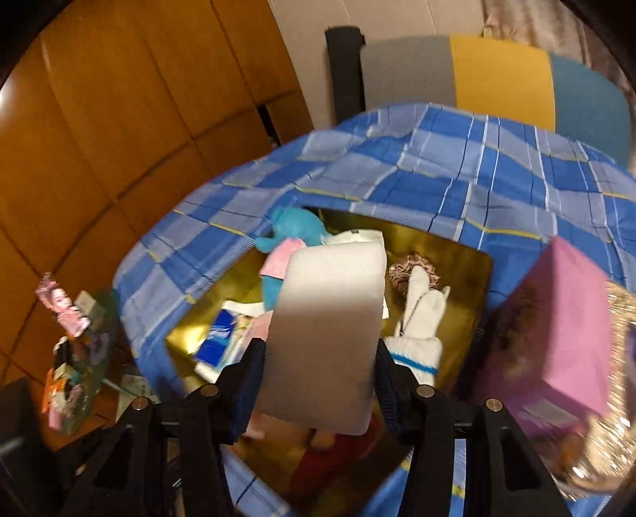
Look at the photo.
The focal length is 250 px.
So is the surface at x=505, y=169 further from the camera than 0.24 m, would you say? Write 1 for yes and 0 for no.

1

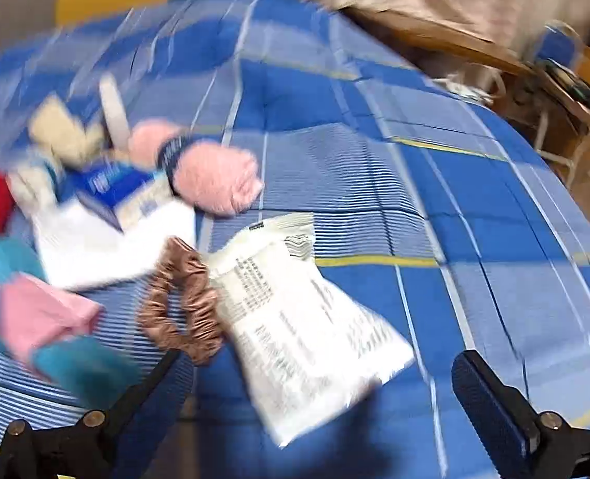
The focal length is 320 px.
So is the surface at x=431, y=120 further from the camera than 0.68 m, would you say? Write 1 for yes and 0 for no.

0

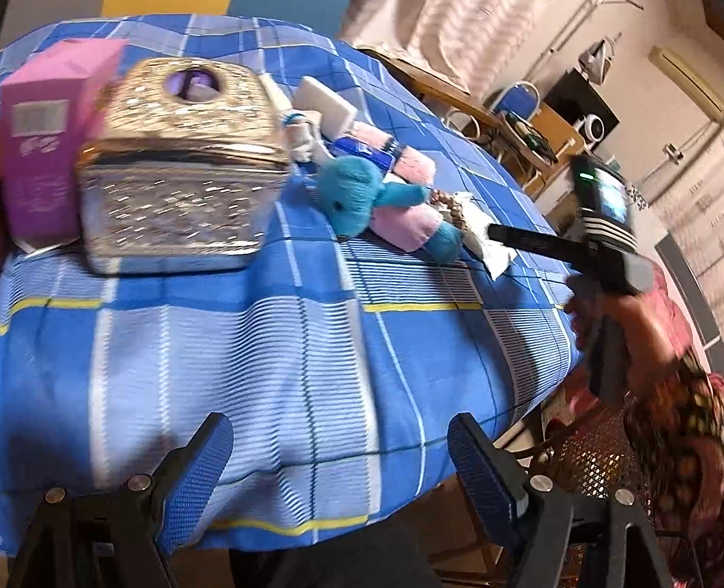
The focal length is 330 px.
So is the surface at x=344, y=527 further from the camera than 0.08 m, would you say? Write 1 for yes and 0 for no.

1

